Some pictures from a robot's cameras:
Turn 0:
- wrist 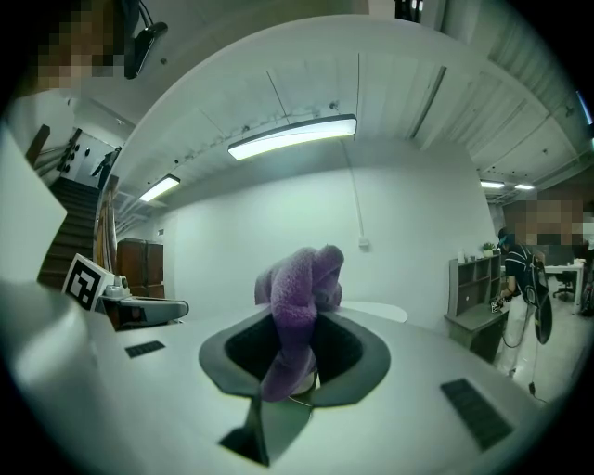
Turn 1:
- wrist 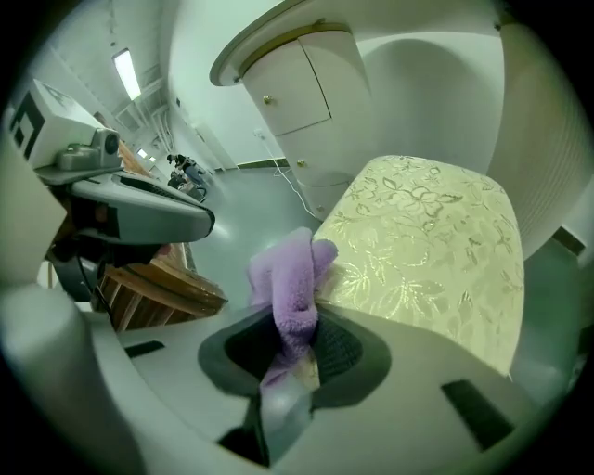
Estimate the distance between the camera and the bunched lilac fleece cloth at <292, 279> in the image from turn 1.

~0.09 m

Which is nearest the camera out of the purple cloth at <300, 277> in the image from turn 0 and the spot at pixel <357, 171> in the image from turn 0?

the purple cloth at <300, 277> in the image from turn 0

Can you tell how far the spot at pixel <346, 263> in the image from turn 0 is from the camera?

~1.37 m

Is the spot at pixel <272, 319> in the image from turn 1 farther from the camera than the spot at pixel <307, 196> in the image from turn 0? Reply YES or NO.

NO

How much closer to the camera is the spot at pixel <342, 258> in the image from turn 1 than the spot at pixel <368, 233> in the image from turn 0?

1.22 m

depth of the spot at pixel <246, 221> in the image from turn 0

~1.75 m

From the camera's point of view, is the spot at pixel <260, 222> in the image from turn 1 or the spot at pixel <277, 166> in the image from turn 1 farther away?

the spot at pixel <277, 166> in the image from turn 1

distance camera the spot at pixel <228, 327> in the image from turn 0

~0.06 m

